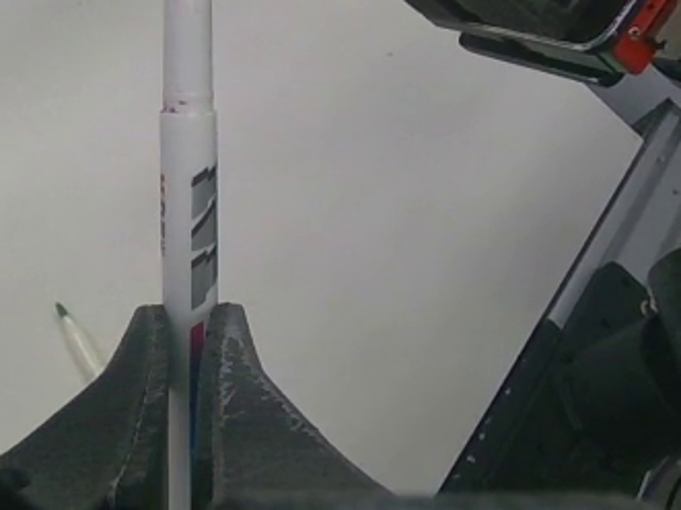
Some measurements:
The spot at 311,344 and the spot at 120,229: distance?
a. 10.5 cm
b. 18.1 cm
a

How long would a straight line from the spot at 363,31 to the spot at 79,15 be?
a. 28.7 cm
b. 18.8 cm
b

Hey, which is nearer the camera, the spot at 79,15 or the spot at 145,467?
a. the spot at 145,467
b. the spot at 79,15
a

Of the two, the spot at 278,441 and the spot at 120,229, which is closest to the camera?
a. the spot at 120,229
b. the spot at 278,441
b

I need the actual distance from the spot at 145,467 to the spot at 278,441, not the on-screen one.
1.5 cm

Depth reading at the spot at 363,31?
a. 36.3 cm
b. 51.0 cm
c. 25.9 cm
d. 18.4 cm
b

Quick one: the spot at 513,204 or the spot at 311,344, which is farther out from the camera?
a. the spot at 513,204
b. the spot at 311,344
a

